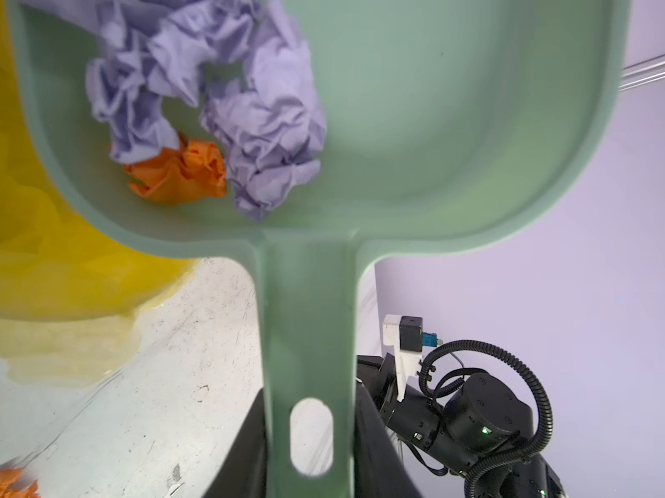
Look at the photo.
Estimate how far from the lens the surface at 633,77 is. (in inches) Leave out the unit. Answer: 23.3
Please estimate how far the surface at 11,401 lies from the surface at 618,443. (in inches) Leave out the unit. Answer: 38.3
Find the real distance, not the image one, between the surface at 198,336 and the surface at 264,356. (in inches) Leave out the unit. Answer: 14.2
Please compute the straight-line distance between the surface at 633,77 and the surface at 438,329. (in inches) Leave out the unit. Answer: 25.4
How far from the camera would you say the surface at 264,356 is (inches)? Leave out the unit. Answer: 2.7
